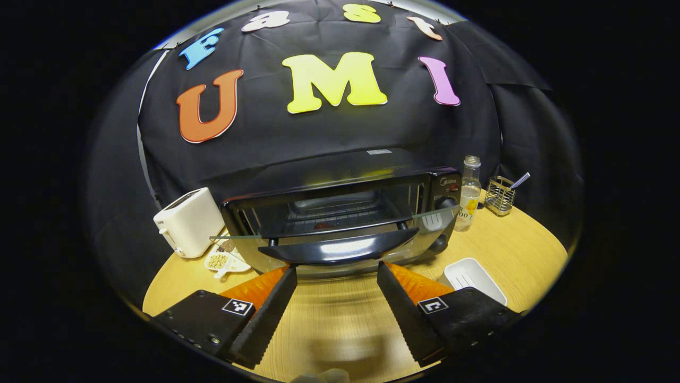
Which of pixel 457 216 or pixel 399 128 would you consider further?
pixel 399 128

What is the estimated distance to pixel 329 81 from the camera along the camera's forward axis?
0.417m

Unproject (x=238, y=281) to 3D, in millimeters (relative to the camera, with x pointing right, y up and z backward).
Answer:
(-193, -188, -247)

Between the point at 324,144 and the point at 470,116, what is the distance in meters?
0.646

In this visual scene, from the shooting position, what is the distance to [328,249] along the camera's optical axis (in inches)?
4.35

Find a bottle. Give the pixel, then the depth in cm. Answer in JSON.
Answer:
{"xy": [469, 194], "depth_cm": 26.4}

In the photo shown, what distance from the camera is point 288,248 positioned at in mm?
116

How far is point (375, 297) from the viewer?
20.8 centimetres

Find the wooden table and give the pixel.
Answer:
(525, 250)

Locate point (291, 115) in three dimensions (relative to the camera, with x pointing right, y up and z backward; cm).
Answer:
(-13.8, 27.2, -43.9)

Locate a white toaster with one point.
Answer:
(189, 220)

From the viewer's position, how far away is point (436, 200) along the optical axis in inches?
7.31

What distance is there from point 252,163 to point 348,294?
46.5cm

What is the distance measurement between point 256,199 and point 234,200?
0.107 feet

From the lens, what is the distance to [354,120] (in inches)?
18.36

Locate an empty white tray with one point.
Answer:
(473,276)

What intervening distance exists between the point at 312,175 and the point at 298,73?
46.1cm

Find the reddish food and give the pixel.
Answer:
(322,225)

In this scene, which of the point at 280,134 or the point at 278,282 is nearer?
the point at 278,282

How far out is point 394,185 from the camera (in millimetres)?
180

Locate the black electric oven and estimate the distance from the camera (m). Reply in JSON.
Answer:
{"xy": [345, 173], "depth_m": 0.206}

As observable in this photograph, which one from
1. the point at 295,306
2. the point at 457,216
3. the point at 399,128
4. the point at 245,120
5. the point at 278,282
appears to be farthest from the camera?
the point at 399,128

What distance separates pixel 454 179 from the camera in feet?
0.571
